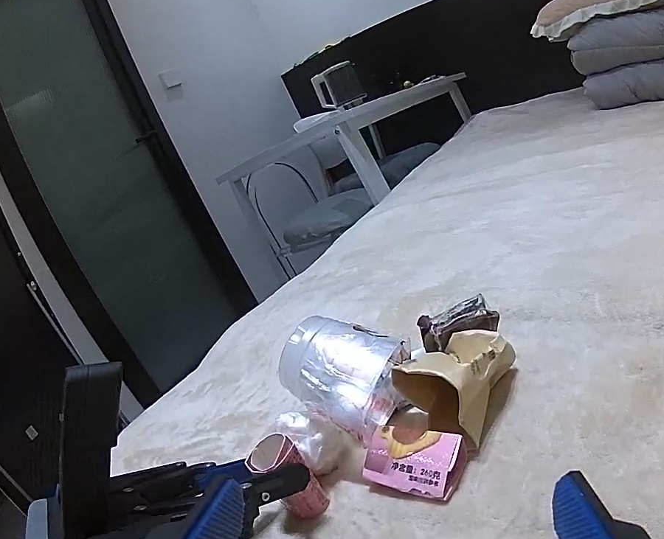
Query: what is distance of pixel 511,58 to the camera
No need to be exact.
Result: about 168 centimeters
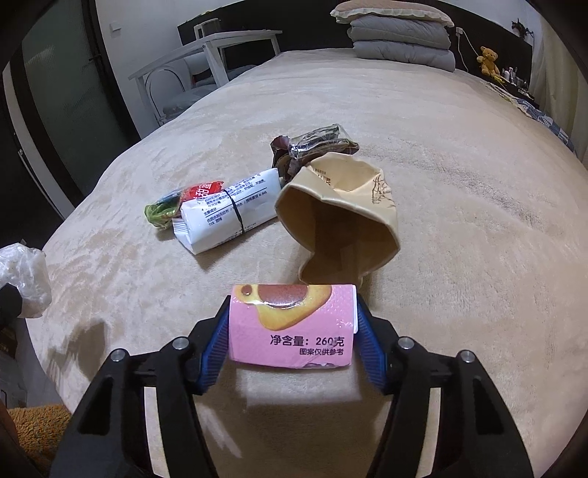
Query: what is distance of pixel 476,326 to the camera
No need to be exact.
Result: about 10 centimeters
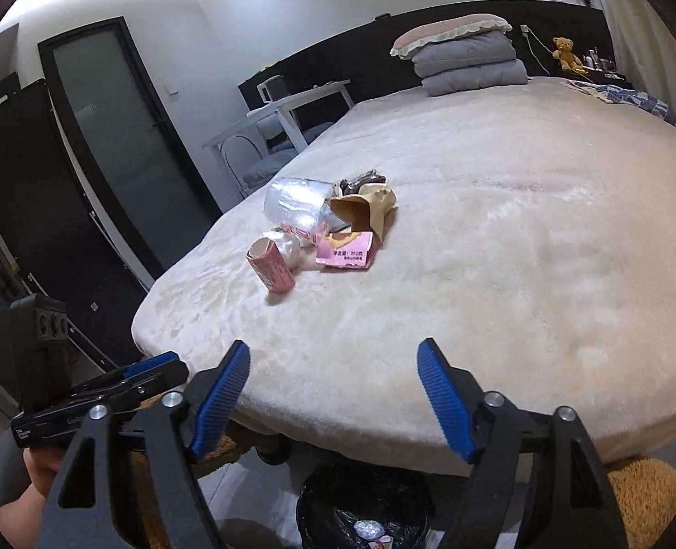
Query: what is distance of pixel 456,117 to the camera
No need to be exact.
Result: about 63 centimeters
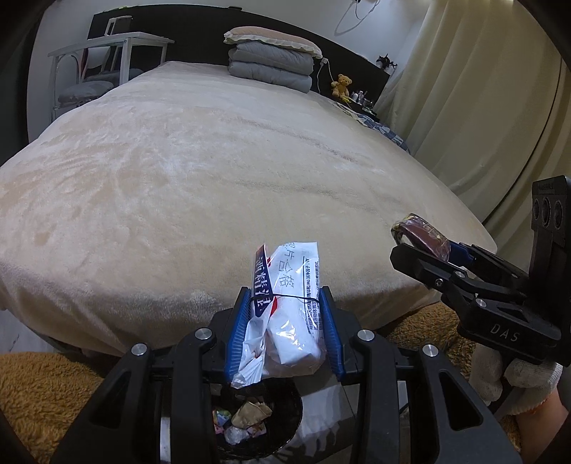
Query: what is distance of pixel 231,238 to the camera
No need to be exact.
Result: about 19 centimeters
